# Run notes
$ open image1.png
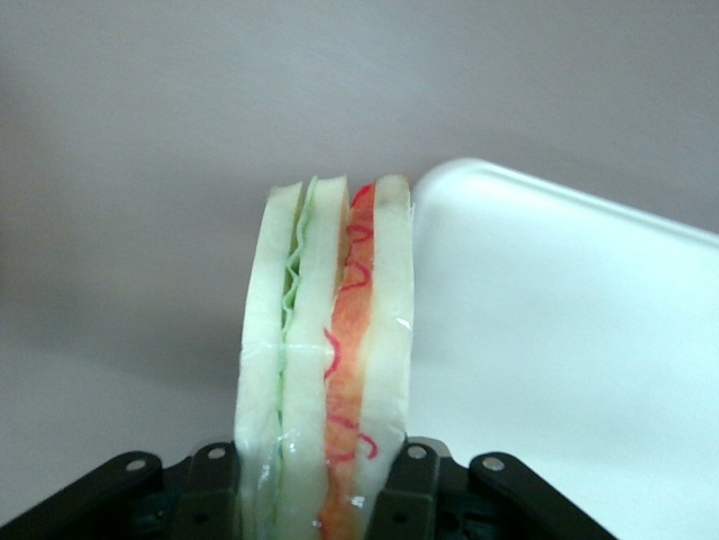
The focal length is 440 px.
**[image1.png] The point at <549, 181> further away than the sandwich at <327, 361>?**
yes

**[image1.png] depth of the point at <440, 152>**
approximately 0.248 meters

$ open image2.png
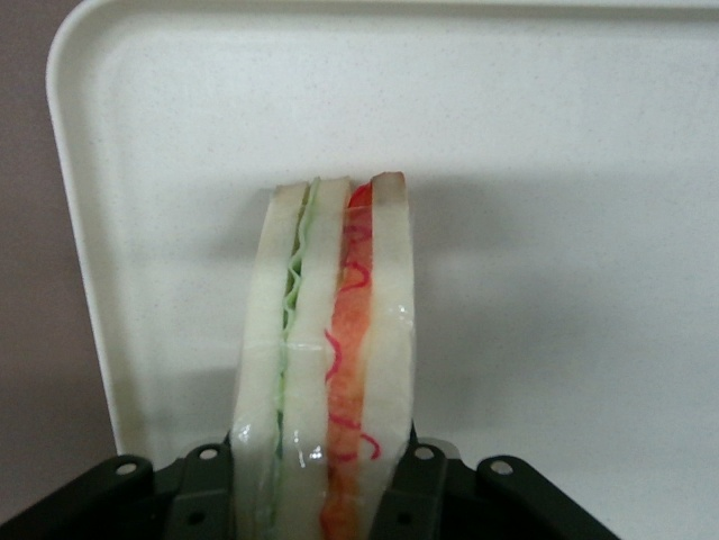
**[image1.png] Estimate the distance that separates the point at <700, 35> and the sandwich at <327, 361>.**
approximately 0.264 meters

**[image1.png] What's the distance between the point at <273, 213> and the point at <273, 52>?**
approximately 0.131 meters

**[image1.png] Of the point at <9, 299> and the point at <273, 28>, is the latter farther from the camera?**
no

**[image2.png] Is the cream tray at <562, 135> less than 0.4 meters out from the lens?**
yes

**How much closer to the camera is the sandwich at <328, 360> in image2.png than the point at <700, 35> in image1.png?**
0.114 meters

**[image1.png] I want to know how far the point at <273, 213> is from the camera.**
approximately 0.149 meters

